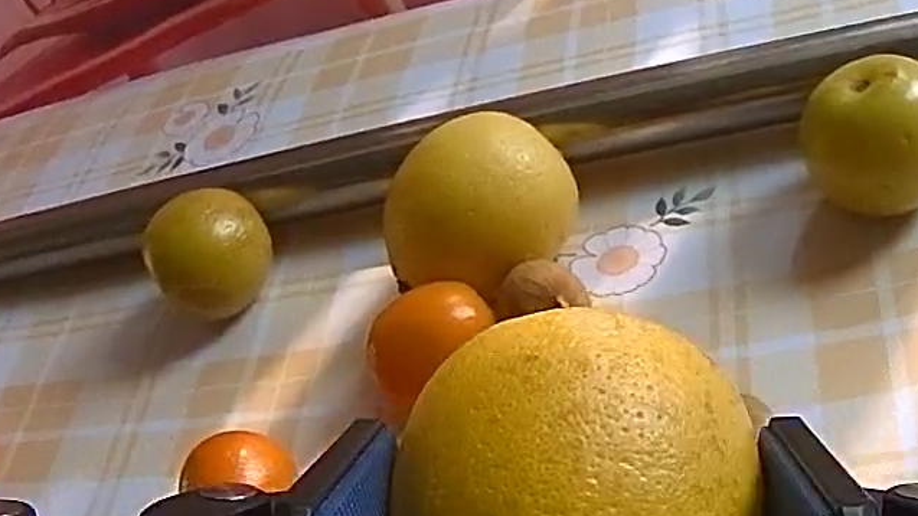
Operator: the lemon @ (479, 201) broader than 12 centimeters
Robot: No
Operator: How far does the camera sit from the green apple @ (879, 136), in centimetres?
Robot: Around 29.3 centimeters
